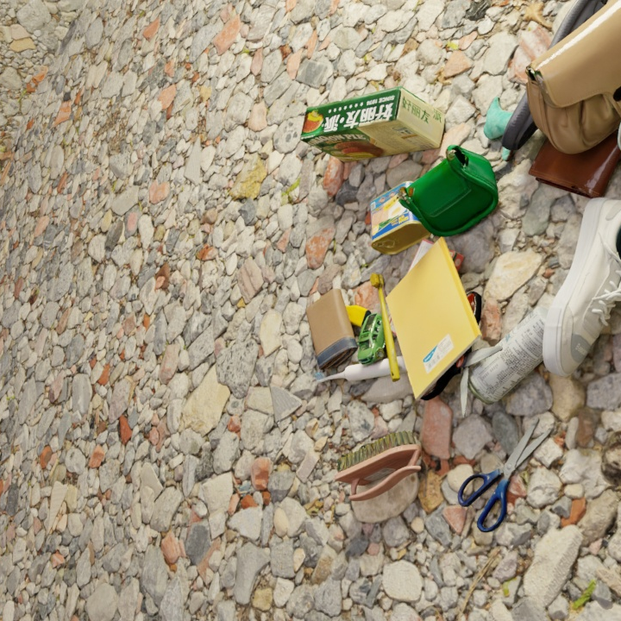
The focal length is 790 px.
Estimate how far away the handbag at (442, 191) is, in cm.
118.0
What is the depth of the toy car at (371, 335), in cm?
125.9
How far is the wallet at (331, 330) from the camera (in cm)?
132.8
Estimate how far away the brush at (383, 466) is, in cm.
117.3
